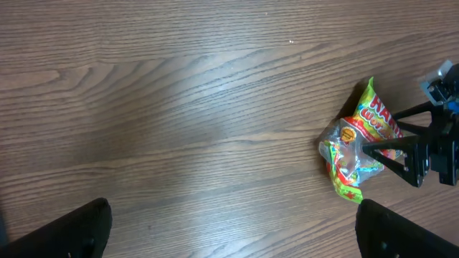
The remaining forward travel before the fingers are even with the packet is twenty-three centimetres.
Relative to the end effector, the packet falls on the right.
